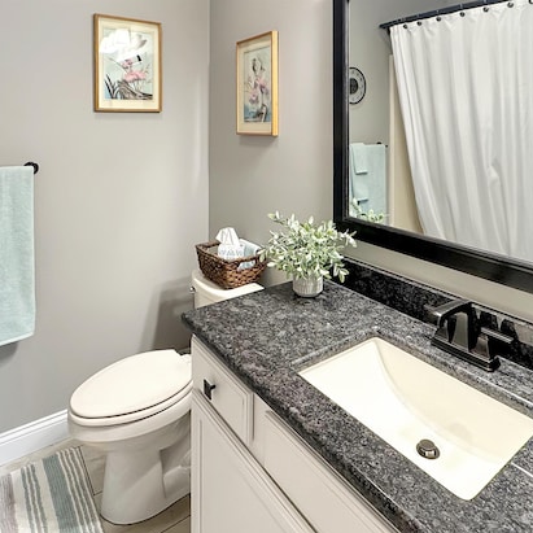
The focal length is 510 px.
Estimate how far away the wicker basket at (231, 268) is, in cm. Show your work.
Edges: (197, 255), (267, 266)
Actual span ≈ 26.5 cm
Apparent span = √((267 − 197)² + (266 − 255)²) = 71 px
Depth = focal length × actual span / apparent span = 510 × 26.5 / 71 = 190.4 cm
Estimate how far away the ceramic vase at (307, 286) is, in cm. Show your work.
Edges: (292, 287), (323, 287)
Actual span ≈ 9.2 cm
Apparent span = 323 − 292 = 31 px
Depth = focal length × actual span / apparent span = 510 × 9.2 / 31 = 151.4 cm
